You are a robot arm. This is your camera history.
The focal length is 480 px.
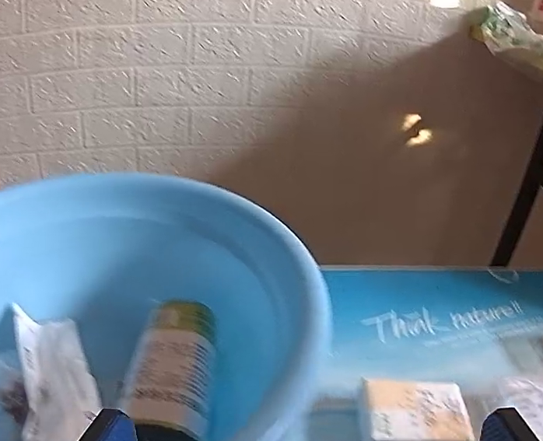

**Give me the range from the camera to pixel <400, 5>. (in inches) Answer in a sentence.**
Relative to the camera, pixel <400, 5> sits at a depth of 30.1 inches.

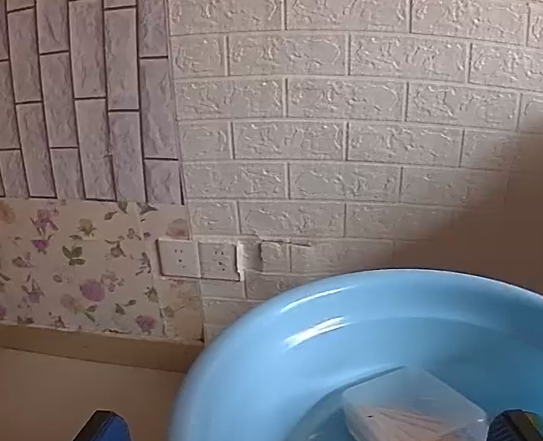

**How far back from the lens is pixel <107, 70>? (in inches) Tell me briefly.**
The z-distance from the camera to pixel <107, 70> is 31.9 inches.

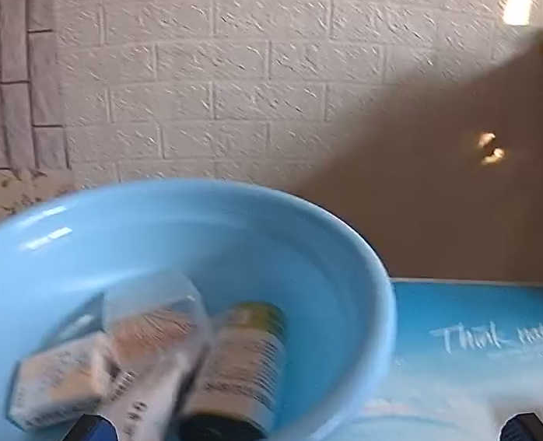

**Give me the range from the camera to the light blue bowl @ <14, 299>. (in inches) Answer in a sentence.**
From the look of it, the light blue bowl @ <14, 299> is 10.8 inches from the camera.

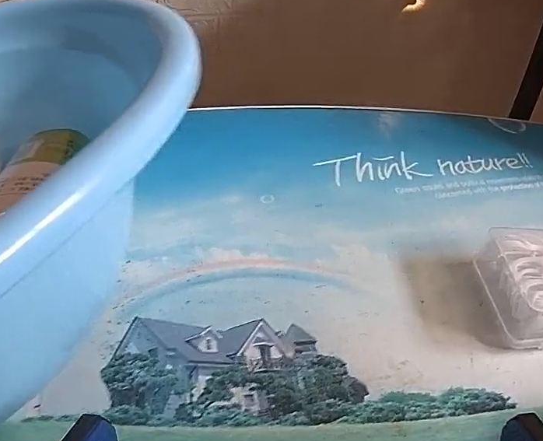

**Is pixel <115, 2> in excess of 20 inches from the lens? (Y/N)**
N

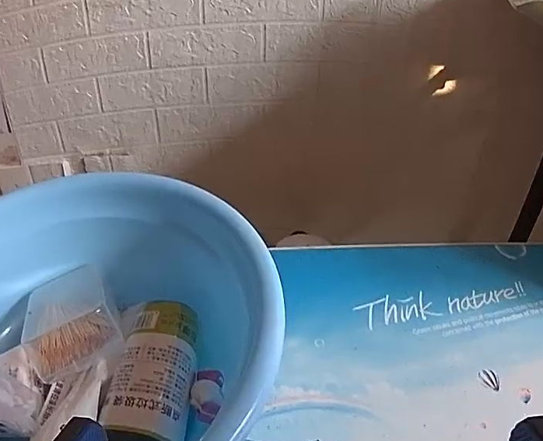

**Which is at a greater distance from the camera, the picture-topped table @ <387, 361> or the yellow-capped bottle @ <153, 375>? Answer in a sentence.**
Of the two, the picture-topped table @ <387, 361> and the yellow-capped bottle @ <153, 375>, the farther is the picture-topped table.

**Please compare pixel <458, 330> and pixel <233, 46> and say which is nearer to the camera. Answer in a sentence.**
Looking at pixel <458, 330> and pixel <233, 46>, what sits nearer the lens is pixel <458, 330>.

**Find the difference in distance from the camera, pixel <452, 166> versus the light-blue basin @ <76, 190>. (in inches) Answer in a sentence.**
Along the optical axis, pixel <452, 166> is offset behind the light-blue basin @ <76, 190> by 25.0 inches.

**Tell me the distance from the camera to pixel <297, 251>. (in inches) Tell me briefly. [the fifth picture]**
The camera sees pixel <297, 251> at a depth of 15.8 inches.

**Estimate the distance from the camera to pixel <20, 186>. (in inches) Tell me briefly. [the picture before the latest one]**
Pixel <20, 186> is at a depth of 6.6 inches.

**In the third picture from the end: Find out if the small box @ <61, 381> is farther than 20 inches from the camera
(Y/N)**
N

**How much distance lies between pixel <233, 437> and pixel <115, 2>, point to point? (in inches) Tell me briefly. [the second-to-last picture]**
Straight-line distance, pixel <233, 437> to pixel <115, 2>: 7.5 inches.

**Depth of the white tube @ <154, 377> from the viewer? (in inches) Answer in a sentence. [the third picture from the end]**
The image puts the white tube @ <154, 377> at a depth of 9.4 inches.

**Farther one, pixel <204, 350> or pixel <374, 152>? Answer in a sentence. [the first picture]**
Between pixel <374, 152> and pixel <204, 350>, the one that lies farther from the camera is pixel <374, 152>.

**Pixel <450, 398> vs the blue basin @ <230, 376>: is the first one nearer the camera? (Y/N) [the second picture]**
N

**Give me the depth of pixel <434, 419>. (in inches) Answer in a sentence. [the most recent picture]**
From where the picture was taken, pixel <434, 419> is about 10.7 inches away.

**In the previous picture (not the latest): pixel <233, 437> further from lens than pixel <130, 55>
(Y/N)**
N

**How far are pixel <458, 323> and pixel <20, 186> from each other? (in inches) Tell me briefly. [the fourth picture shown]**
Between pixel <458, 323> and pixel <20, 186>, the distance is 7.3 inches.

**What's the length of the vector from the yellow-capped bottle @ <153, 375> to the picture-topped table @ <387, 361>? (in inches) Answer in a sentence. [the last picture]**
The real-world distance between the yellow-capped bottle @ <153, 375> and the picture-topped table @ <387, 361> is approximately 6.3 inches.

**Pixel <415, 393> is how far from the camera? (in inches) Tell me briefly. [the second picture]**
The image puts pixel <415, 393> at a depth of 11.0 inches.

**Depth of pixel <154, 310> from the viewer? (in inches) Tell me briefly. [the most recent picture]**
In camera coordinates, pixel <154, 310> has a depth of 11.2 inches.

